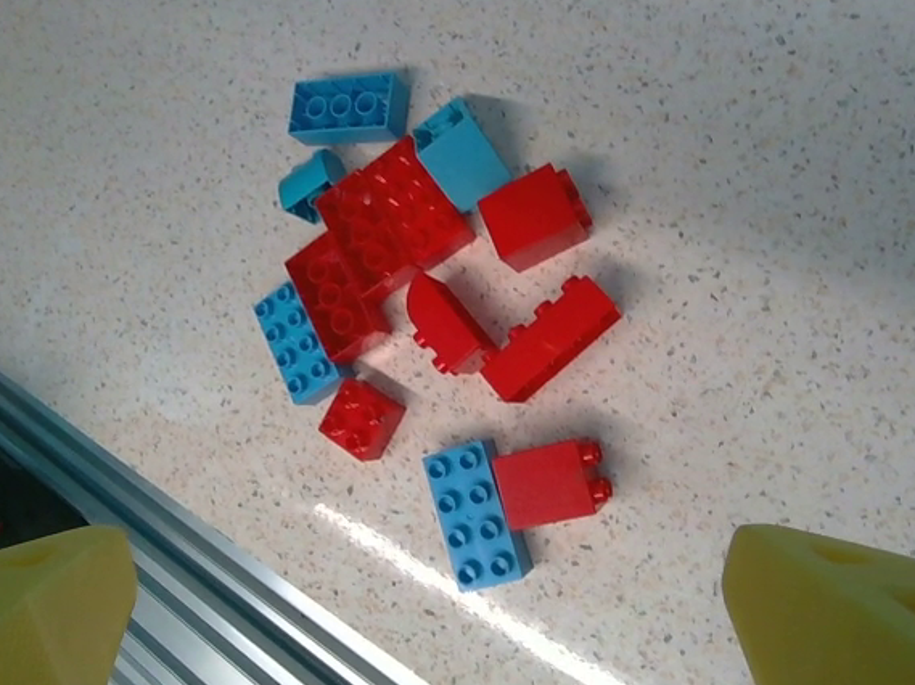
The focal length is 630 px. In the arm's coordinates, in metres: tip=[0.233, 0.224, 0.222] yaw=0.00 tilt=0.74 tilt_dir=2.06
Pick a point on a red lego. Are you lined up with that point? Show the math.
Red lego: pixel (534, 216)
Where the gripper would land if it went straight down: (607, 475)
Offset right in the picture: about -0.022 m
Offset up in the picture: about 0.115 m
Picture right, in the arm's axes = (cos(yaw), sin(yaw)) = (cos(0.00), sin(0.00)) = (1.000, 0.000)
Picture up, in the arm's axes = (-sin(yaw), cos(yaw)) = (0.000, 1.000)
Move = offset right * picture right + offset up * picture up = -0.022 * (1.000, 0.000) + 0.115 * (0.000, 1.000) = (-0.022, 0.115) m
Goal = tip + move = (0.233, 0.224) + (-0.022, 0.115) = (0.211, 0.339) m
Length of the move = sqrt((-0.022)^2 + 0.115^2) = 0.117 m
Lined up (within 0.02 m)? 0.117 >= 0.02, so no
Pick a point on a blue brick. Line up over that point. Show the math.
Blue brick: pixel (488, 553)
Where the gripper would land if it went straight down: (607, 475)
Offset right in the picture: about -0.054 m
Offset up in the picture: about -0.035 m
Picture right, in the arm's axes = (cos(yaw), sin(yaw)) = (cos(0.00), sin(0.00)) = (1.000, 0.000)
Picture up, in the arm's axes = (-sin(yaw), cos(yaw)) = (0.000, 1.000)
Move = offset right * picture right + offset up * picture up = -0.054 * (1.000, 0.000) + (-0.035) * (0.000, 1.000) = (-0.054, -0.035) m
Goal = tip + move = (0.233, 0.224) + (-0.054, -0.035) = (0.179, 0.189) m
Length of the move = sqrt((-0.054)^2 + (-0.035)^2) = 0.064 m
Lined up to begin with (within 0.02 m)? 0.064 >= 0.02, so no
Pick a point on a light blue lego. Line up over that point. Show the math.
Light blue lego: pixel (455, 151)
Where the gripper would land if it went straight down: (607, 475)
Offset right in the picture: about -0.057 m
Offset up in the picture: about 0.152 m
Picture right, in the arm's axes = (cos(yaw), sin(yaw)) = (cos(0.00), sin(0.00)) = (1.000, 0.000)
Picture up, in the arm's axes = (-sin(yaw), cos(yaw)) = (0.000, 1.000)
Move = offset right * picture right + offset up * picture up = -0.057 * (1.000, 0.000) + 0.152 * (0.000, 1.000) = (-0.057, 0.152) m
Goal = tip + move = (0.233, 0.224) + (-0.057, 0.152) = (0.176, 0.376) m
Length of the move = sqrt((-0.057)^2 + 0.152^2) = 0.162 m
Lined up to begin with (within 0.02 m)? 0.162 >= 0.02, so no
